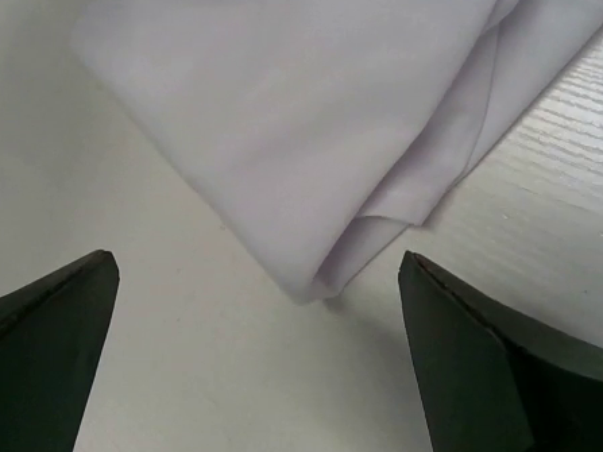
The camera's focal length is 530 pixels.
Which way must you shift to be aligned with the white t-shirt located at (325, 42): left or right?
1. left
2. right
2
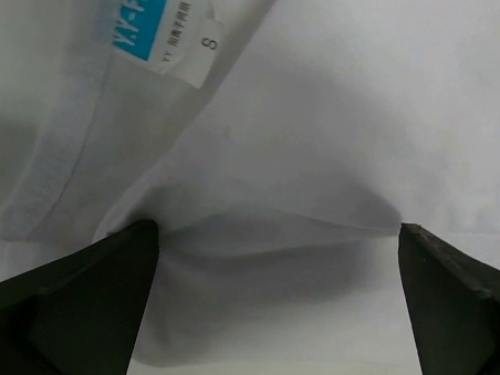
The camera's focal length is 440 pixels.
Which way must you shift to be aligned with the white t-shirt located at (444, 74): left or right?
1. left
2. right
2
